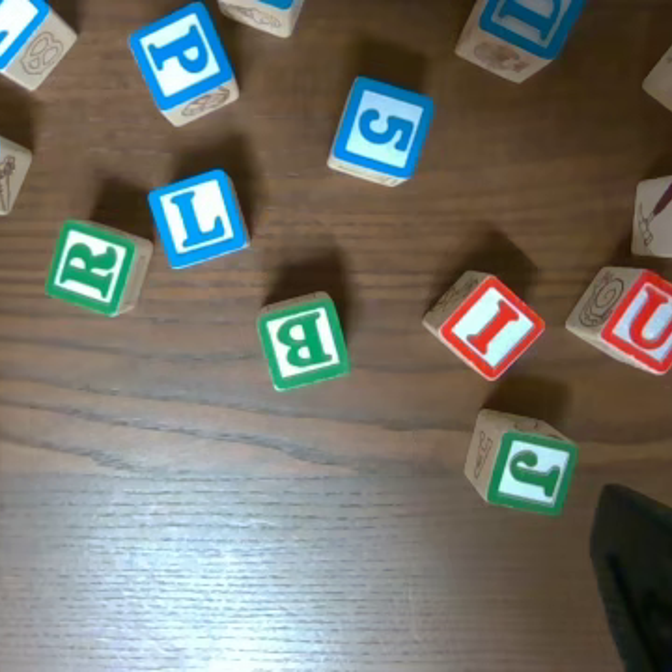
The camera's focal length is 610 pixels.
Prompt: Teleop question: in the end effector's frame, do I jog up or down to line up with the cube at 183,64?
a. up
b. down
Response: a.

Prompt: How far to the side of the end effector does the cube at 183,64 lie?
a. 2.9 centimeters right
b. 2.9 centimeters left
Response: b.

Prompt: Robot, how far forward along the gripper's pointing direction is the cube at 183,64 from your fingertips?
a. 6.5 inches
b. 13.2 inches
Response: a.

